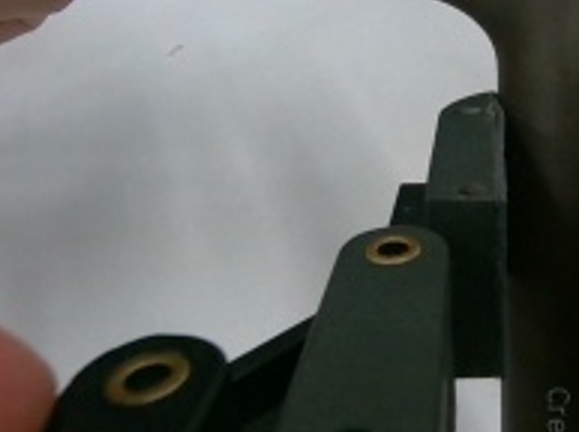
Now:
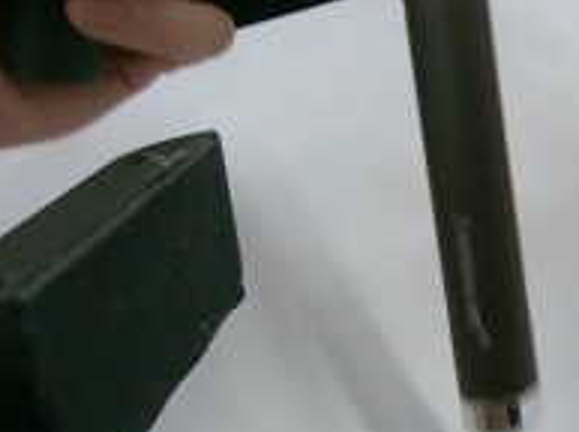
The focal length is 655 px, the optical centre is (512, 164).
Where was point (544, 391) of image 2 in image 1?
hidden
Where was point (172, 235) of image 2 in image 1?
on the gripper
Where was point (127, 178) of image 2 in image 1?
on the gripper
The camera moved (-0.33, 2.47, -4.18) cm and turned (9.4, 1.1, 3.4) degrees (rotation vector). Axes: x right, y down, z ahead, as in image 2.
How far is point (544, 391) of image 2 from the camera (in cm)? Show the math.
In image 1: hidden, so can't triangulate
Estimated depth ≈ 21.5 cm
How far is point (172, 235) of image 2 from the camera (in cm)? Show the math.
In image 1: it moves with the camera, so can't triangulate
Estimated depth ≈ 7.4 cm
